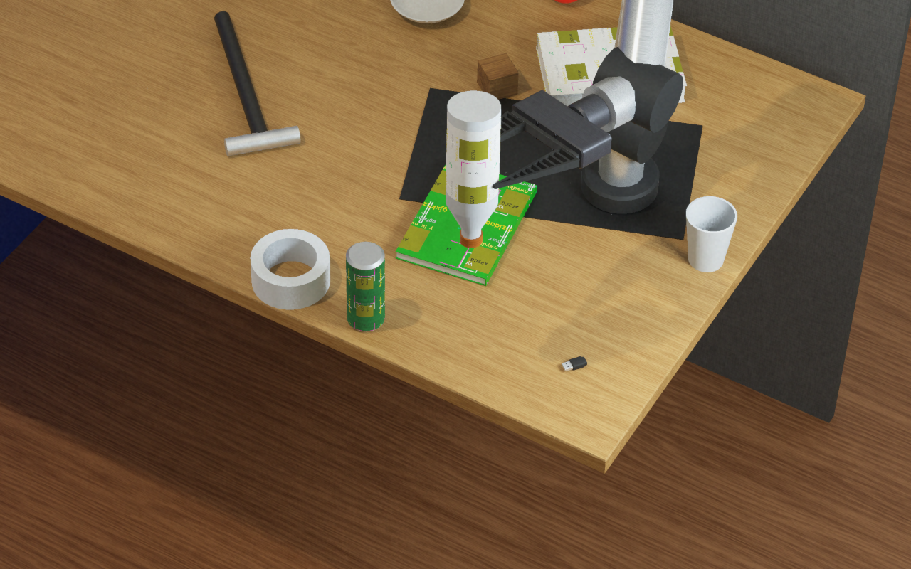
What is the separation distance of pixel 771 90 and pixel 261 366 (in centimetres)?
121.4

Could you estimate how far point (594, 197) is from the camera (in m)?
3.822

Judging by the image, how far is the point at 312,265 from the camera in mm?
3743

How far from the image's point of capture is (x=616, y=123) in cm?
349.0

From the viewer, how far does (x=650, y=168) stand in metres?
3.846

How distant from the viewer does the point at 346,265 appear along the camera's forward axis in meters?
3.588

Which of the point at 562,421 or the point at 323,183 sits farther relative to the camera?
the point at 323,183

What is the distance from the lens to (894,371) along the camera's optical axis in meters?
4.800

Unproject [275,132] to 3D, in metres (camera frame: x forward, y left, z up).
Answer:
(3.896, 0.266, 0.225)

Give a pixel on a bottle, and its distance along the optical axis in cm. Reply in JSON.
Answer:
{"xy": [472, 161], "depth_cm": 333.2}

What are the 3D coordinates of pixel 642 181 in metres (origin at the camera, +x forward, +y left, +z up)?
(3.827, -0.271, 0.149)

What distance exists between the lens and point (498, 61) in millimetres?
3978

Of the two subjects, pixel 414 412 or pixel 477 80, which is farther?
pixel 414 412

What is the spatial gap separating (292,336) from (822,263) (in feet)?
3.285

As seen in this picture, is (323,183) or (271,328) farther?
(271,328)

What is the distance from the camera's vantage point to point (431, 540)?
14.826 feet

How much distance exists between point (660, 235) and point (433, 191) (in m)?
0.336

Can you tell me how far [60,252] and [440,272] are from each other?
4.659 ft
